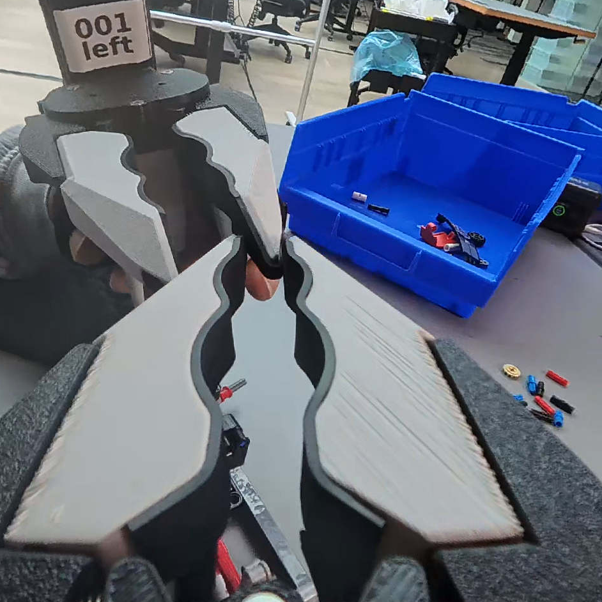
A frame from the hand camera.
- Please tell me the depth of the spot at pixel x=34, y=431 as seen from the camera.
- 7.5 cm.
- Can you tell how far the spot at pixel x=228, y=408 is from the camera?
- 31.1 cm.
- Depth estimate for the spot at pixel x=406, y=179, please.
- 68.3 cm.
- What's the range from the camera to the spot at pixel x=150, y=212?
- 14.5 cm.
